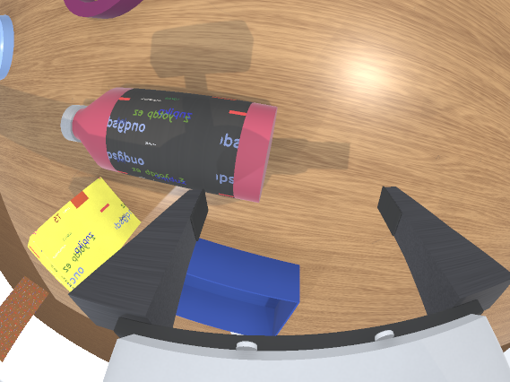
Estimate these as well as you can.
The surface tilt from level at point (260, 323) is 90 deg.
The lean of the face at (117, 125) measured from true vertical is 64 deg.
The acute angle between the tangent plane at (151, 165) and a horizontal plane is 14 deg.
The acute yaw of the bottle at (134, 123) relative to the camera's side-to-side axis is 8 deg.
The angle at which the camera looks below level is 59 deg.
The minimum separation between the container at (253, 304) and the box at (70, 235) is 3 centimeters.
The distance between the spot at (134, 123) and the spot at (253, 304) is 25 centimeters.
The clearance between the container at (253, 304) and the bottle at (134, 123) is 8 centimeters.
